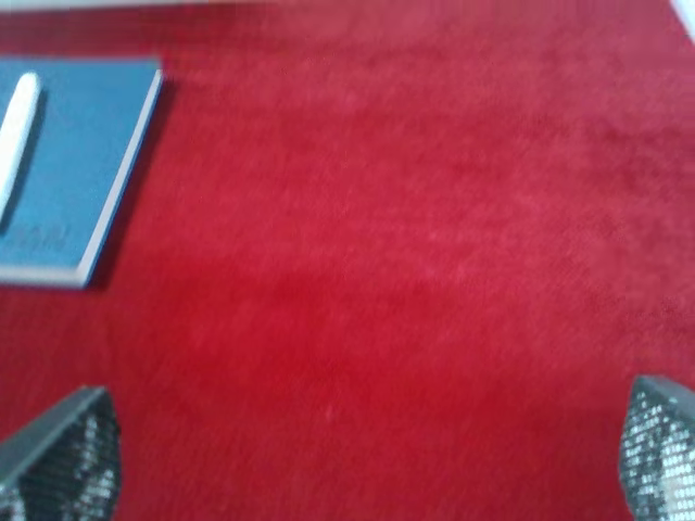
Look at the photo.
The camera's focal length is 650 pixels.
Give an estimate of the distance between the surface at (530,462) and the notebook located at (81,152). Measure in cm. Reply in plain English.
Taking depth into account, the surface at (530,462) and the notebook located at (81,152) are 36.0 cm apart.
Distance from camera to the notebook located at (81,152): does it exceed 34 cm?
Yes.
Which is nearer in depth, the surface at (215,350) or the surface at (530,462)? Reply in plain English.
Of the surface at (215,350) and the surface at (530,462), the camera is closer to the surface at (530,462).
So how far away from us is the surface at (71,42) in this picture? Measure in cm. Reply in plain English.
The camera is separated from the surface at (71,42) by 59.7 cm.
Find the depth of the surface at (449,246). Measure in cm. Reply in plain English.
The distance between the lens and the surface at (449,246) is 42.6 cm.
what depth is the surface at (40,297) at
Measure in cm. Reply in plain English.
From the viewpoint of this photo, the surface at (40,297) is 42.2 cm away.
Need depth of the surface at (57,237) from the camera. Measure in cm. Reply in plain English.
Seen from the camera, the surface at (57,237) lies at a depth of 42.2 cm.
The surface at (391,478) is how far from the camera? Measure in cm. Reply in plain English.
The surface at (391,478) appears at a camera distance of 33.6 cm.
